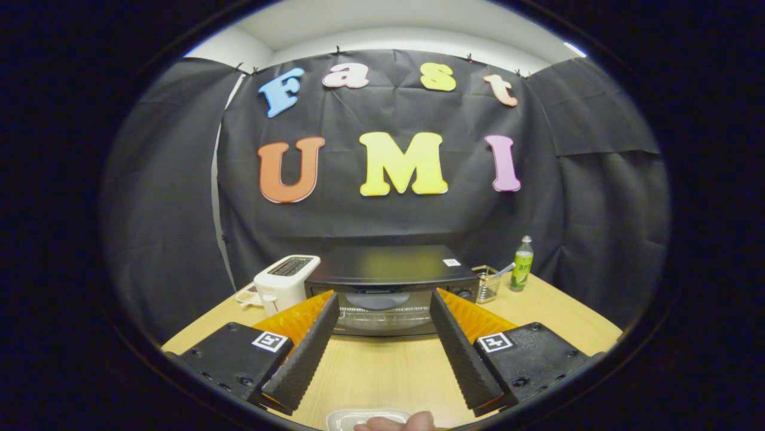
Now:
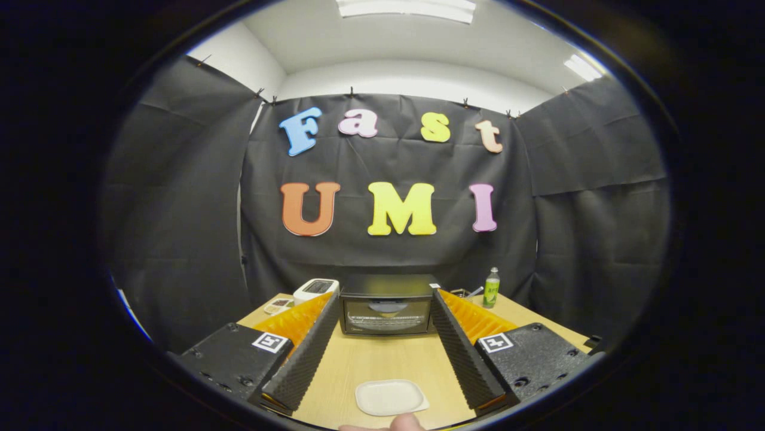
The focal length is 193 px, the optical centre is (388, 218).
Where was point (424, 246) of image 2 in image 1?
[433, 208]
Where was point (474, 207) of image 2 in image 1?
[492, 161]
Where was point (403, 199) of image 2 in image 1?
[403, 150]
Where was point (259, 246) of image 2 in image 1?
[238, 221]
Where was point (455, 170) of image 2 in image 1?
[465, 120]
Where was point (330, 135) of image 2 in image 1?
[313, 90]
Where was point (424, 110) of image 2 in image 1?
[422, 61]
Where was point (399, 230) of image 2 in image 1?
[400, 188]
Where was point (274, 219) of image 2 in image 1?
[250, 188]
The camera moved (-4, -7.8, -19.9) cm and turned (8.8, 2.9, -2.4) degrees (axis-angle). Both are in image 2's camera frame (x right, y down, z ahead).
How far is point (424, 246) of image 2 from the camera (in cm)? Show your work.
Same point in image 1: (433, 208)
Lens distortion: small
Corrected for the turn = (433, 208) rotated by (-8.8, -2.9, 2.4) degrees = (423, 239)
Parallax in y = 239 - 246 = -7 px, too small to triangulate
Depth: about 91.9 cm
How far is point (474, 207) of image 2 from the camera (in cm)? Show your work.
Same point in image 1: (492, 161)
Lens distortion: too large to triangulate
Depth: about 97.1 cm
